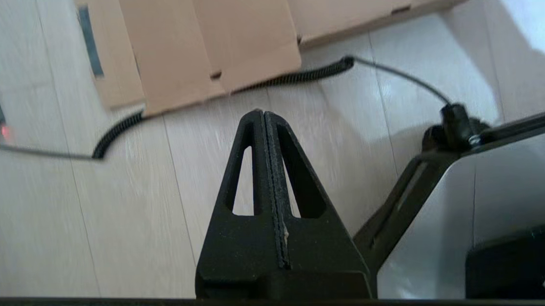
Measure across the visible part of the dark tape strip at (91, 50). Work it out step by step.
True span ≈ 14.8 cm
Opposite edges: (81, 6), (98, 76)
Apparent span = sqrt((98 - 81)^2 + (76 - 6)^2) = 72 px
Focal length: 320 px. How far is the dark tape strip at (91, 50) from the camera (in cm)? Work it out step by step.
Distance = focal length * true span / apparent span = 320 * 14.8 / 72 = 65.8 cm
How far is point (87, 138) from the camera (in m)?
0.663
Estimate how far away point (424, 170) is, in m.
0.378
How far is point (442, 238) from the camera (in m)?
0.358
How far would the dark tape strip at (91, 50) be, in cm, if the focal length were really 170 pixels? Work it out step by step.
Distance = focal length * true span / apparent span = 170 * 14.8 / 72 = 34.9 cm
